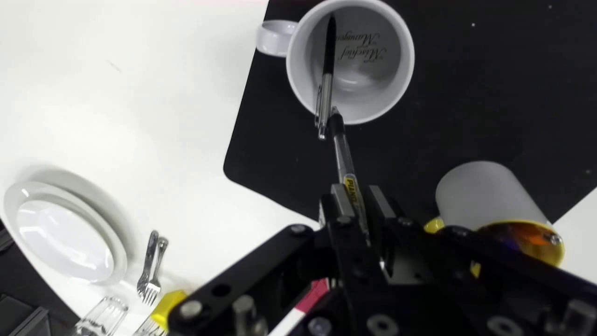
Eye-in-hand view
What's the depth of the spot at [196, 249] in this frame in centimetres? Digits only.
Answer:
52.2
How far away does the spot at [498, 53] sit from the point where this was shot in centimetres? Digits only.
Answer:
28.2
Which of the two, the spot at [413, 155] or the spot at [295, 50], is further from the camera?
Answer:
spot at [413, 155]
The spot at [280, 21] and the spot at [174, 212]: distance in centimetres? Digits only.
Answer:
32.7
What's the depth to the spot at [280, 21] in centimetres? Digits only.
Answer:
30.5
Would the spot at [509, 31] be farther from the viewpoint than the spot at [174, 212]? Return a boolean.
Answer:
False
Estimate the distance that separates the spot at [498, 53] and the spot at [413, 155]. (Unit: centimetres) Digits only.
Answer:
12.0
